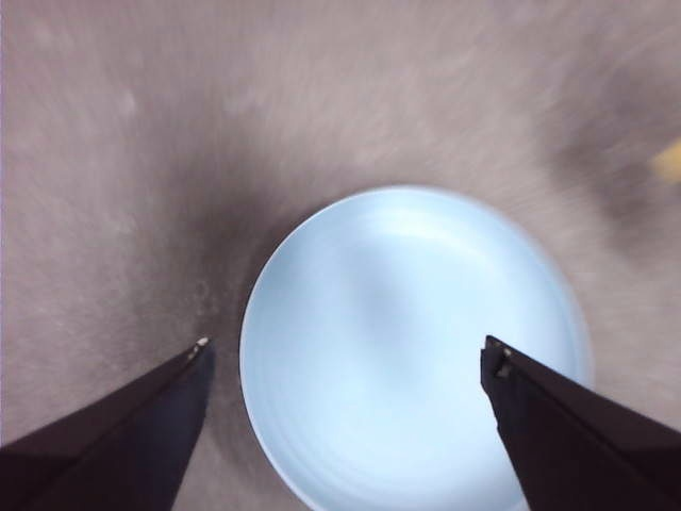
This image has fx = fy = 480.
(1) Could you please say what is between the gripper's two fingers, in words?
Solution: Part of a round, light blue dish is between the two dark fingers.
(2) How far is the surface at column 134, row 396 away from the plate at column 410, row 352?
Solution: Approx. 207 millimetres.
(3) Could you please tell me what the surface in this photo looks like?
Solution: It is a plain, brownish-grey surface that looks a little blurry.
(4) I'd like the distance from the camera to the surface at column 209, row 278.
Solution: Approx. 290 millimetres.
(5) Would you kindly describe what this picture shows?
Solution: A view from a gripper shows its two dark fingers near a round, light blue dish, with a small bit of something yellow at the right edge.
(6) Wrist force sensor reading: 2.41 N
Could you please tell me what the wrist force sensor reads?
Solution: It reads 2.41 N.
